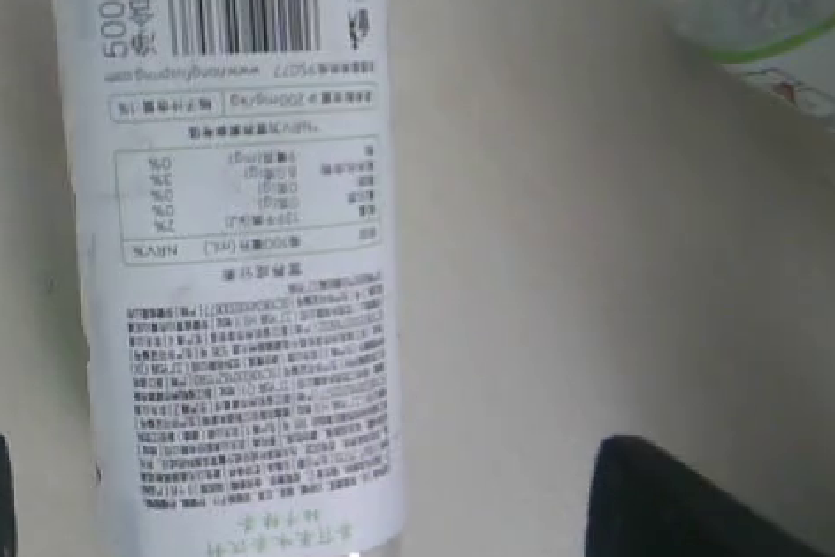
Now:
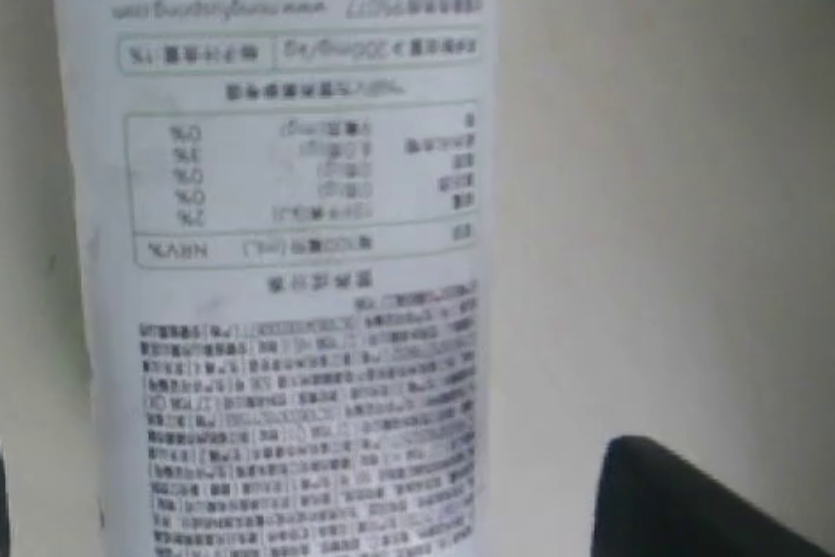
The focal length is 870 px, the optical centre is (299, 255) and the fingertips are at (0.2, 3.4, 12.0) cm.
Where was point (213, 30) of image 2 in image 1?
[178, 89]
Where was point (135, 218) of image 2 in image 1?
[123, 228]
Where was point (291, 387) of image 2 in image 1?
[242, 353]
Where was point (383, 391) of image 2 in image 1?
[312, 355]
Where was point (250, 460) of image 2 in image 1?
[213, 412]
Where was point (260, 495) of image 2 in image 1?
[222, 439]
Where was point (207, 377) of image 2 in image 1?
[179, 347]
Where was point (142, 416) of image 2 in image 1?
[129, 380]
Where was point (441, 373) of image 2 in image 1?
[356, 342]
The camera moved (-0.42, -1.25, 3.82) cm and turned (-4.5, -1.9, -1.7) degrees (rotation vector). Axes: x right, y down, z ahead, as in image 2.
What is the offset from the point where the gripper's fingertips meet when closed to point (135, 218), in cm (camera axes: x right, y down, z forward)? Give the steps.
Match in image 1: (123, 228)
Lens distortion: small
Corrected for the turn = (123, 228) rotated by (4.5, 1.9, 1.7) degrees = (154, 155)
Disparity in y = 155 - 218 = -63 px
Pixels from centre = 155 - 255 = -100 px
Depth = (focal length * move down - pixels from centre * move ahead) / disparity = (870 * (-1.25) - (-100) * 3.82) / (-63) = (-1087.5 - (-382)) / (-63) = -705.5 / (-63) = 11.2 cm
Right of the camera = (x - centre x) * depth / focal length = (135 - 299) * 11.2 / 870 = -2.1 cm
Down from the camera = (y - centre y) * depth / focal length = (218 - 255) * 11.2 / 870 = -0.5 cm
From the fingertips = (right, down, depth) - fingertips = (-2.1, -0.5, 11.2) - (0.2, 3.4, 12.0) = (-2.3, -3.9, -0.8) cm
Between the fingers? no
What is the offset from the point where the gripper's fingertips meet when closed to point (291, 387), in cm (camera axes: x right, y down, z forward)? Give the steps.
Match in image 1: (242, 353)
Lens distortion: small
Corrected for the turn = (242, 353) rotated by (4.5, 1.9, 1.7) degrees = (269, 283)
Disparity in y = 283 - 387 = -104 px
Pixels from centre = 283 - 255 = 28 px
Depth = (focal length * move down - pixels from centre * move ahead) / disparity = (870 * (-1.25) - 28 * 3.82) / (-104) = (-1087.5 - 106.96) / (-104) = -1194.46 / (-104) = 11.5 cm
Right of the camera = (x - centre x) * depth / focal length = (291 - 299) * 11.5 / 870 = -0.1 cm
Down from the camera = (y - centre y) * depth / focal length = (387 - 255) * 11.5 / 870 = 1.7 cm
From the fingertips = (right, down, depth) - fingertips = (-0.1, 1.7, 11.5) - (0.2, 3.4, 12.0) = (-0.3, -1.7, -0.5) cm
Between the fingers? maybe
